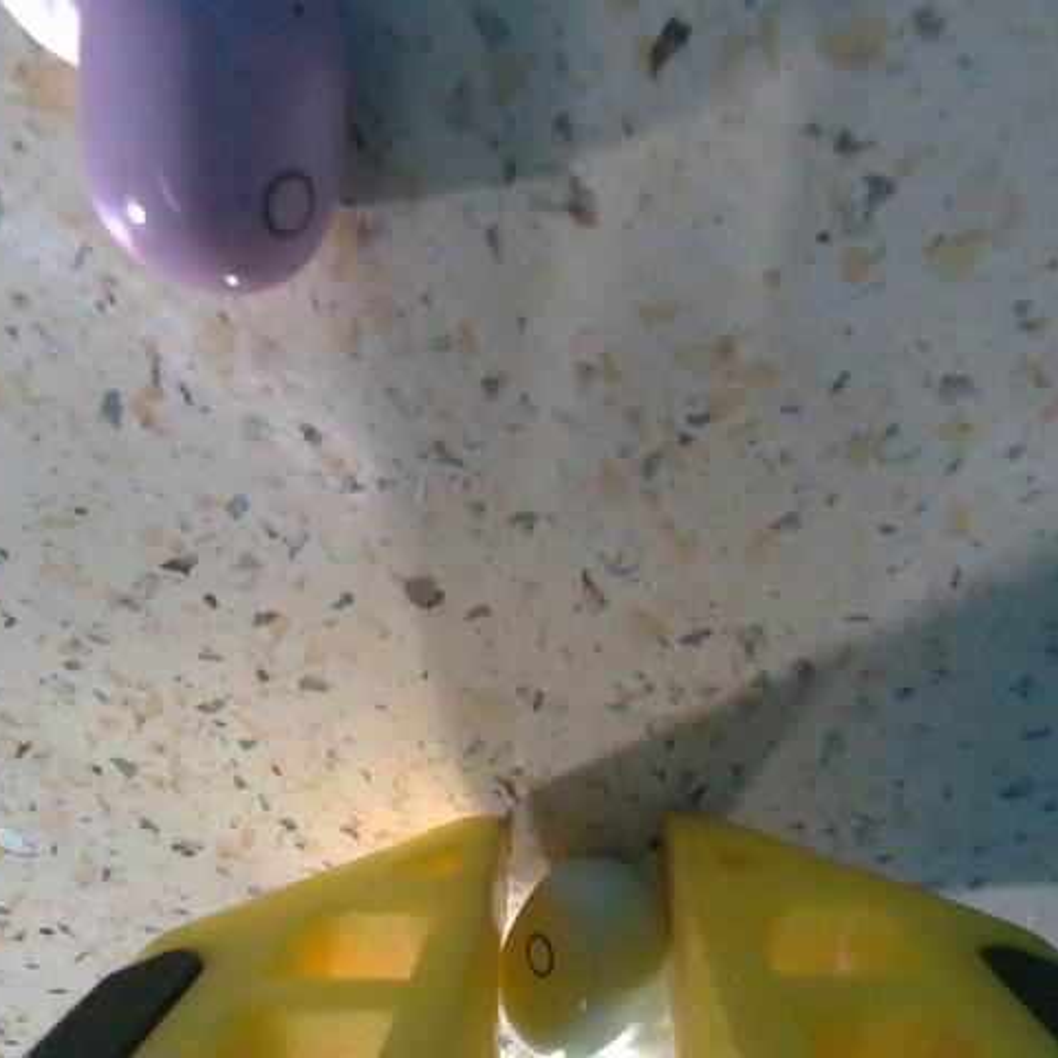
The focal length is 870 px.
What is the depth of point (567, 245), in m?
0.065
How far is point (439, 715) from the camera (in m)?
0.086
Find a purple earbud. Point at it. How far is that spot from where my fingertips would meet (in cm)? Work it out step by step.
Where the fingertips would meet: at (584, 858), depth ~ 9.3 cm
Purple earbud: at (212, 100), depth ~ 5.0 cm
Forward = object depth - fingertip depth = 5.0 - 9.3 = -4.3 cm
Right of the fingertips ~ -2.3 cm
Down from the fingertips ~ -6.0 cm
Total distance = sqrt(forward**2 + right**2 + down**2) = sqrt((-4.3)**2 + (-2.3)**2 + (-6.0)**2) = 7.7 cm
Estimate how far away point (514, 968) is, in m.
0.085
